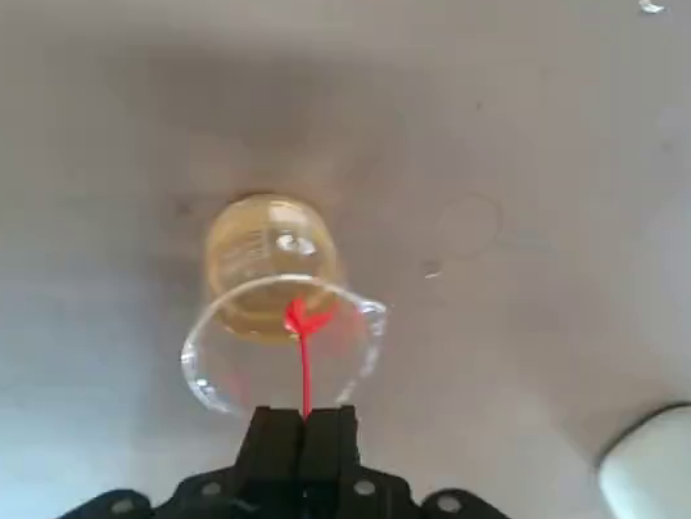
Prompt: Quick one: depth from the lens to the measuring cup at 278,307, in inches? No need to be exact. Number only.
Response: 10

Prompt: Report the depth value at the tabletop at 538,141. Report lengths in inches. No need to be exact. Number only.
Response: 11

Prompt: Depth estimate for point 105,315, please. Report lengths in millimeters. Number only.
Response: 282

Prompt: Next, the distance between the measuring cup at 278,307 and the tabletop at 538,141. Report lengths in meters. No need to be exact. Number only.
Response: 0.17

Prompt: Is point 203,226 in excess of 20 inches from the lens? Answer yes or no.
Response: no

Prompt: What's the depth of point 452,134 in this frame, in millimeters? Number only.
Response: 267

